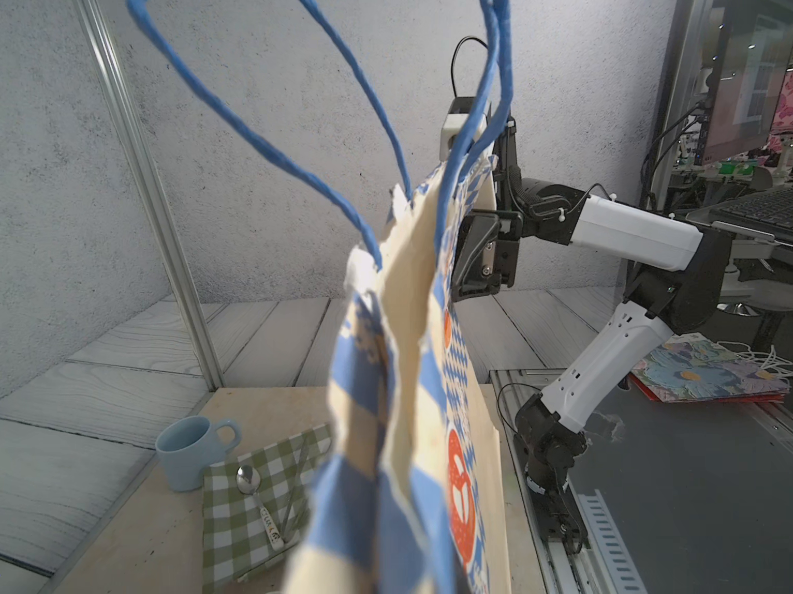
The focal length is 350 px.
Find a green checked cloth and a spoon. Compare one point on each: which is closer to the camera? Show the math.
Green checked cloth: at (237, 553), depth ≈ 50.6 cm
Spoon: at (248, 478), depth ≈ 60.1 cm
Comparison: 50.6 < 60.1
Closer to the camera: green checked cloth
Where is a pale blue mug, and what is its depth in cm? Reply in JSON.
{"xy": [189, 444], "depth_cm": 64.5}
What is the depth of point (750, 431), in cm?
66.8
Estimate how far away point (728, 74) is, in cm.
48.0
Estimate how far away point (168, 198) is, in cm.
73.1
